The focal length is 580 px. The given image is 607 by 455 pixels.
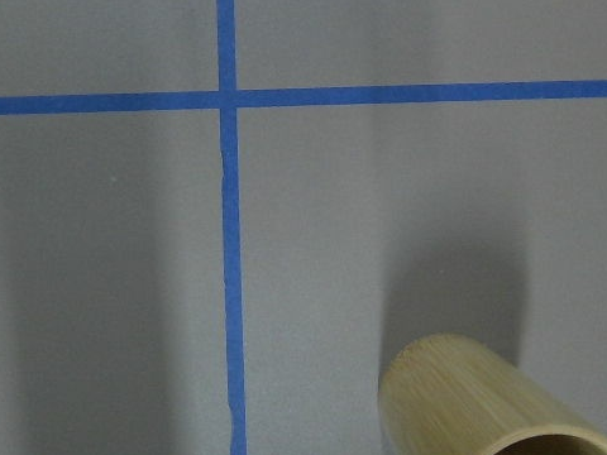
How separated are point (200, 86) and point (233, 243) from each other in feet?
0.303

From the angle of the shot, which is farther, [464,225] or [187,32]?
[464,225]

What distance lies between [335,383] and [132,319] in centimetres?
12.7

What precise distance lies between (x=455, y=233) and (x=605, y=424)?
5.89 inches

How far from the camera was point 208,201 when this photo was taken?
0.337 metres

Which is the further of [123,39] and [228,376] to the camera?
[228,376]

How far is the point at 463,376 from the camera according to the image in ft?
0.999

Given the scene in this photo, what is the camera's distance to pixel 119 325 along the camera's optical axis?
34.1 centimetres

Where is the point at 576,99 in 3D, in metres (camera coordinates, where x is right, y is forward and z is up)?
(0.157, 0.345, 0.074)

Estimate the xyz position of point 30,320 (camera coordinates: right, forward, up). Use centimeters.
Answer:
(-16.0, 33.7, -5.5)

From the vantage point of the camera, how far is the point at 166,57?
32.6cm

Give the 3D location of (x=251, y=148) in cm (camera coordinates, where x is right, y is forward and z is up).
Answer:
(-3.0, 33.5, 4.6)

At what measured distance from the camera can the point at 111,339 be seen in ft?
1.120

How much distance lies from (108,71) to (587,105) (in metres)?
0.277

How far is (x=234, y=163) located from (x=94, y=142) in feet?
0.267

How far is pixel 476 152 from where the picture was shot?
344 mm

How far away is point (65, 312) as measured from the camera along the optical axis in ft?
1.108

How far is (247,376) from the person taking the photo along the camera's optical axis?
349 mm

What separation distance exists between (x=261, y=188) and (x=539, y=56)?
0.177 m

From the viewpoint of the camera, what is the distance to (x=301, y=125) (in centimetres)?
33.6
